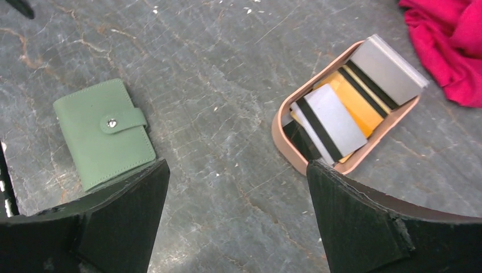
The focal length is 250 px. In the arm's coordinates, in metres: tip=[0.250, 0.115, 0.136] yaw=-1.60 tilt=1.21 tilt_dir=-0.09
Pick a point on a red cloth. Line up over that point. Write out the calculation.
Red cloth: at (444, 21)
Spot straight below the gripper: (221, 188)
Error right in the image: about 0.303 m
Error up in the image: about 0.227 m
Image right, in the arm's axes = (cos(yaw), sin(yaw)) = (cos(-1.60), sin(-1.60)) = (-0.029, -1.000)
Image up, in the arm's axes = (-sin(yaw), cos(yaw)) = (1.000, -0.029)
Move = error right * image right + error up * image up = 0.303 * (-0.029, -1.000) + 0.227 * (1.000, -0.029) = (0.218, -0.310) m
Goal = tip + move = (0.250, 0.115) + (0.218, -0.310) = (0.468, -0.195) m
Length of the move = sqrt(0.218^2 + (-0.310)^2) = 0.379 m
Lined up before the move (within 0.02 m)? 0.379 >= 0.02, so no
